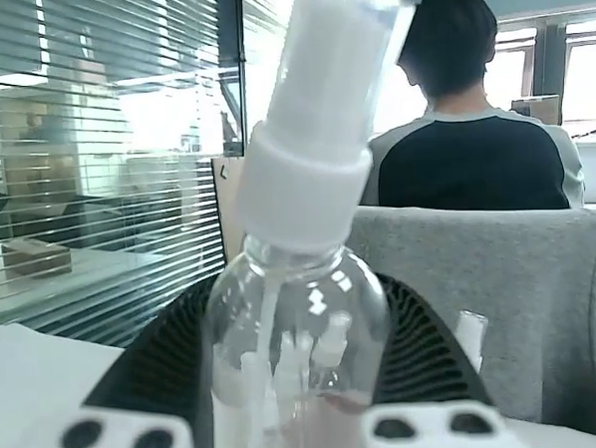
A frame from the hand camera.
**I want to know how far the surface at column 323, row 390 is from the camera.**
4.0 inches

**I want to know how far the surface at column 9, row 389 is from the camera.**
20.6 inches

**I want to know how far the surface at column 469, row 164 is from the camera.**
29.6 inches

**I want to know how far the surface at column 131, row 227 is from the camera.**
43.0 inches

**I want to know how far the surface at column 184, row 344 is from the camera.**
4.0 inches

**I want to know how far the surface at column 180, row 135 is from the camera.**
47.6 inches

